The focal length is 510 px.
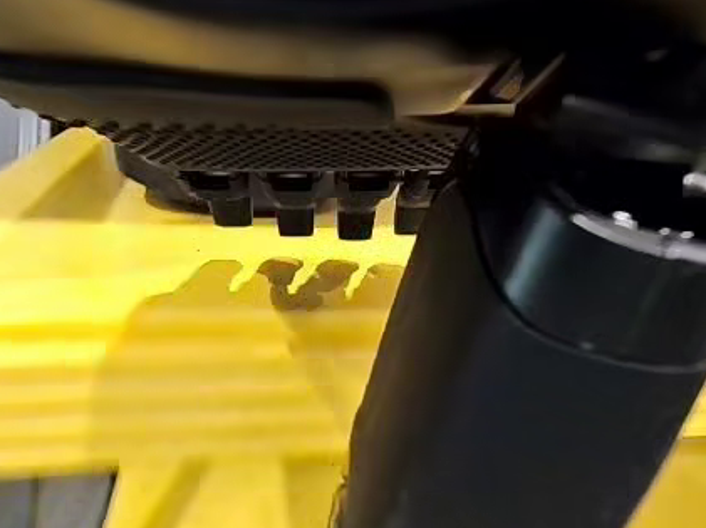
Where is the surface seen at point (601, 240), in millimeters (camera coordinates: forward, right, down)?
(48, 23, -2)

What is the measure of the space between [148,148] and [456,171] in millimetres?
49

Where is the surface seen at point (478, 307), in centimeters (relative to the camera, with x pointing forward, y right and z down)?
(5.5, 1.3, 0.5)

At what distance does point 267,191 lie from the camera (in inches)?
4.58

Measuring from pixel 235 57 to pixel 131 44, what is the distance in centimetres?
1.0

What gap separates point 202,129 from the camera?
7.1cm

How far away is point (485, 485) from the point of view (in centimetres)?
6.1

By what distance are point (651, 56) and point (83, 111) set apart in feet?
0.213

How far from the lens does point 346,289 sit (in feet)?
0.561

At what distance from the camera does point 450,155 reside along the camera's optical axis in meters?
0.076

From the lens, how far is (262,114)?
6.1cm

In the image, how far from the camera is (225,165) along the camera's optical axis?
0.090 meters

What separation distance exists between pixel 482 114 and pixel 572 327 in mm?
28

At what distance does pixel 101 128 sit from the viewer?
0.228ft

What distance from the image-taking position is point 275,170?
0.304ft

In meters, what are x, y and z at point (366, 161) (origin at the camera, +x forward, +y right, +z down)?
(0.084, 0.002, -0.017)
